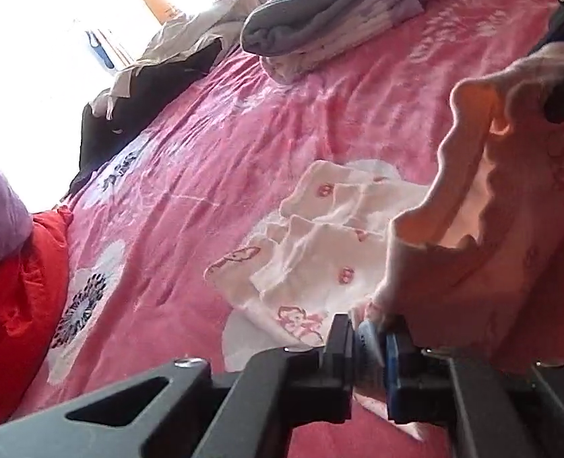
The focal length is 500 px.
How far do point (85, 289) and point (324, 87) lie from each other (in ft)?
1.370

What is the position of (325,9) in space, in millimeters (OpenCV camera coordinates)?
(52, -297, 634)

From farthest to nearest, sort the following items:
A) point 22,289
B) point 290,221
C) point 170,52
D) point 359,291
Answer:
1. point 170,52
2. point 22,289
3. point 290,221
4. point 359,291

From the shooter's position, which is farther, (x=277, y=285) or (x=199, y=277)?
(x=199, y=277)

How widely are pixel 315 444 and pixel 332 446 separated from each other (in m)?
0.012

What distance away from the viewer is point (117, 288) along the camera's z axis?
542mm

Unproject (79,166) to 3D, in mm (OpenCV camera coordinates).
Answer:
(-579, -171, 1342)

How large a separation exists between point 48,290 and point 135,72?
0.652 meters

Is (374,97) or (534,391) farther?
(374,97)

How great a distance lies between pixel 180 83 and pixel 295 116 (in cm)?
66.5

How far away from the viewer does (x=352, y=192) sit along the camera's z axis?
0.409 meters

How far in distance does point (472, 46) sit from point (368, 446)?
16.39 inches

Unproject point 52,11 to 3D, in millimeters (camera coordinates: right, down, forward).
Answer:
(-1691, -1498, 3080)

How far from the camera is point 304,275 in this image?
37.4 centimetres

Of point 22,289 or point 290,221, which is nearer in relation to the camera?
point 290,221

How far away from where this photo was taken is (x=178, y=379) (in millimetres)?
90

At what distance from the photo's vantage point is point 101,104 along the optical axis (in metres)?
1.195

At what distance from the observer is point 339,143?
0.488m

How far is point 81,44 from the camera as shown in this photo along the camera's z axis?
3243mm

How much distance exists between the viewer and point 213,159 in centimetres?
65.4

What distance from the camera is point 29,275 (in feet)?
2.182

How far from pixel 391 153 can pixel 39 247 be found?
1.877 ft

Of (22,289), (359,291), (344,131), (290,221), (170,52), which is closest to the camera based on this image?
(359,291)
